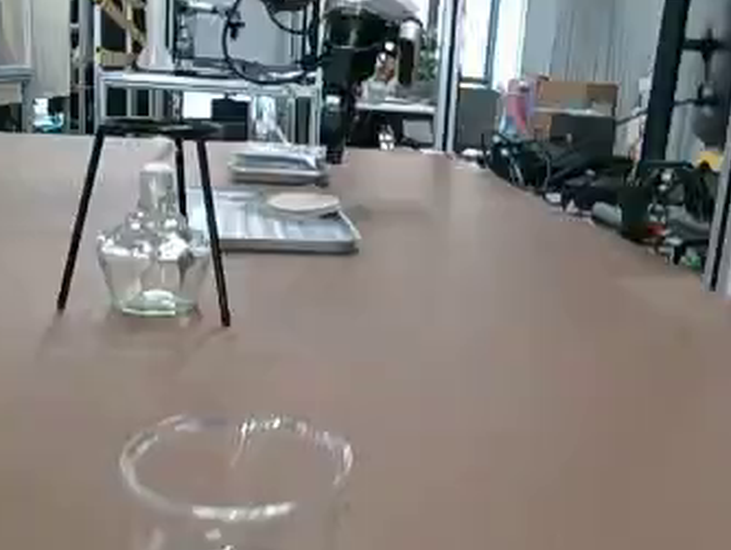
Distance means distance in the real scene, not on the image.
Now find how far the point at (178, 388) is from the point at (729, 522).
272 mm

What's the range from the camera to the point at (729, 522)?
342 mm

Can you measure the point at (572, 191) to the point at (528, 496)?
966 mm

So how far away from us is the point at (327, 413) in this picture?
428 mm

